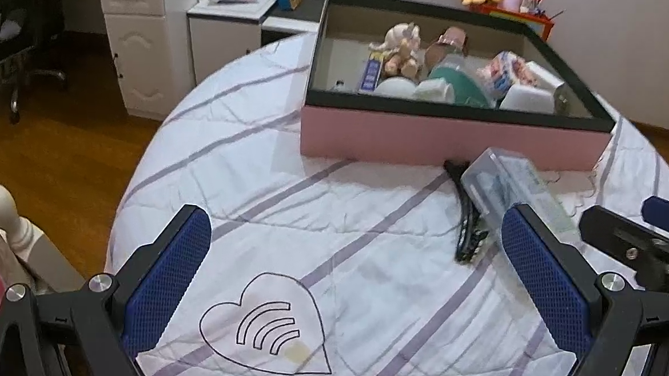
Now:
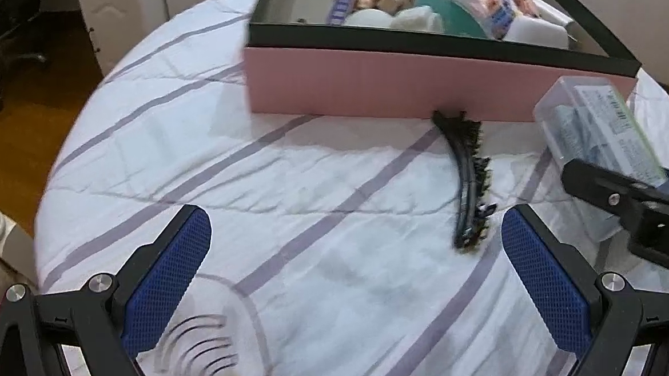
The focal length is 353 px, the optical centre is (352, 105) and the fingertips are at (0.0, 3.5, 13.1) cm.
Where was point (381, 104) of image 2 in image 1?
[404, 153]
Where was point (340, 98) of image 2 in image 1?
[372, 147]
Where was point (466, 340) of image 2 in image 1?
[462, 325]
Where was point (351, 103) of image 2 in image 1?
[381, 152]
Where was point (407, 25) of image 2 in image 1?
[427, 94]
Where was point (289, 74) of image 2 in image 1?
[335, 129]
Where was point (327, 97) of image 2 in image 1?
[362, 146]
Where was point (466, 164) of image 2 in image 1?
[467, 202]
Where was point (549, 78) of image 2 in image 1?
[537, 136]
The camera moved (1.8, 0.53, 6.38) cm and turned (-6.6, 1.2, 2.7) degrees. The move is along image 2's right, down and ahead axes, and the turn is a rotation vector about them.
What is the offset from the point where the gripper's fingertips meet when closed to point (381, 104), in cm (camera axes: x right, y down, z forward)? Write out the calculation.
In image 1: (404, 153)
Lens distortion: small
Corrected for the turn = (404, 153) rotated by (6.6, -1.2, -2.7) degrees = (397, 110)
Parallax in x = 397 - 381 = 16 px
Pixels from centre = 397 - 352 = 45 px
Depth = (focal length * move right - pixels from centre * move ahead) / parallax = (353 * 1.8 - 45 * 6.38) / 16 = (635.4 - 287.1) / 16 = 348.3 / 16 = 21.8 cm
Right of the camera = (x - centre x) * depth / focal length = (381 - 352) * 21.8 / 353 = 1.8 cm
Down from the camera = (y - centre y) * depth / focal length = (104 - 105) * 21.8 / 353 = -0.1 cm
From the fingertips = (right, down, depth) - fingertips = (1.8, -0.1, 21.8) - (0.0, 3.5, 13.1) = (1.8, -3.6, 8.7) cm
Is that point where the fingertips would close? no
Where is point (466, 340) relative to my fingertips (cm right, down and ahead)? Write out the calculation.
In image 1: (462, 325)
Lens distortion: large, but it has little effect on this depth
Corrected for the turn = (462, 325) rotated by (6.6, -1.2, -2.7) degrees = (456, 266)
Parallax in y = 266 - 340 = -74 px
Pixels from centre = 266 - 105 = 161 px
Depth = (focal length * move down - pixels from centre * move ahead) / parallax = (353 * 0.53 - 161 * 6.38) / (-74) = (187.09 - 1027.18) / (-74) = -840.09 / (-74) = 11.4 cm
Right of the camera ~ 4.6 cm
Down from the camera ~ 9.5 cm
From the fingertips = (right, down, depth) - fingertips = (4.6, 9.5, 11.4) - (0.0, 3.5, 13.1) = (4.6, 6.0, -1.7) cm
Is that point where the fingertips would close? no
